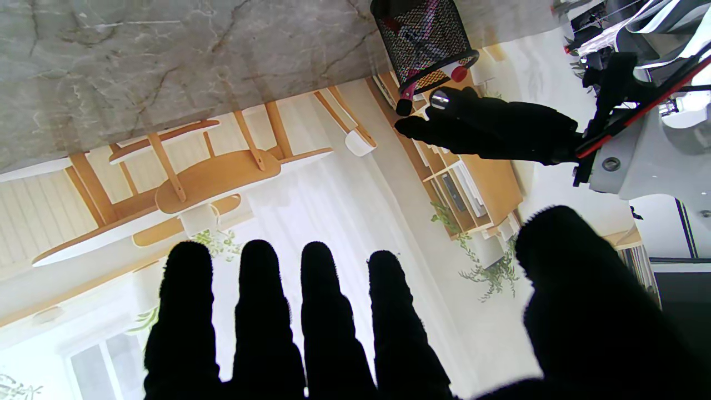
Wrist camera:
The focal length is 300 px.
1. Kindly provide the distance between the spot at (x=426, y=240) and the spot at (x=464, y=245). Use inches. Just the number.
2.9
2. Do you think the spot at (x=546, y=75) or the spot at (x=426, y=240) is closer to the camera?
spot at (x=426, y=240)
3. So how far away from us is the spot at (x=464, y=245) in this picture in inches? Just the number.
20.8
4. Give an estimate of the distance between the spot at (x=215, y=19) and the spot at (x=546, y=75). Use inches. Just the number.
31.7
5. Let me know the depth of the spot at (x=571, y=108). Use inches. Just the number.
29.7
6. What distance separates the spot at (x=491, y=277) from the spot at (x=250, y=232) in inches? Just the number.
16.3
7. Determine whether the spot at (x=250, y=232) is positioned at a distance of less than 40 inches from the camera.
yes
